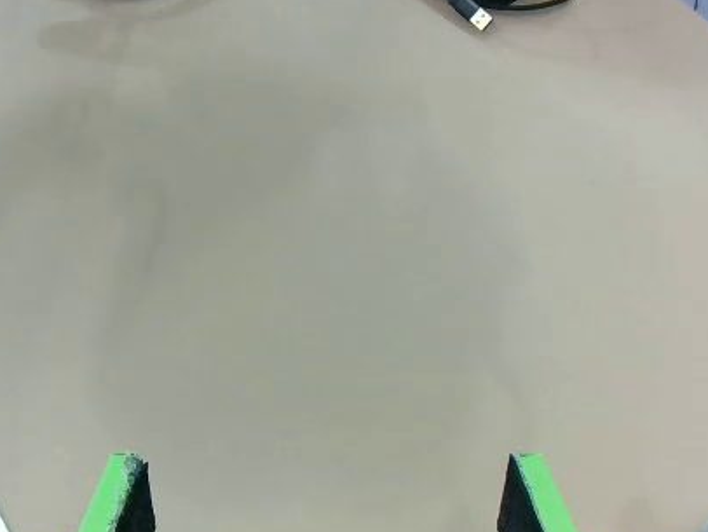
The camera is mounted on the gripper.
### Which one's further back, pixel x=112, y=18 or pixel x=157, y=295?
Pixel x=112, y=18.

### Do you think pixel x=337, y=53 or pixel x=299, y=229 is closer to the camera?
Pixel x=299, y=229.

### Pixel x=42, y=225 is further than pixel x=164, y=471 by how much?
67 mm.

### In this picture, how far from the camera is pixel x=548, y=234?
353 mm.

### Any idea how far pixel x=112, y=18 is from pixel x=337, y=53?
187 mm.

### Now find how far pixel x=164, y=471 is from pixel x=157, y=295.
100 mm.

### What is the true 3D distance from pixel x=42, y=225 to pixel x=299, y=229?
168 mm.

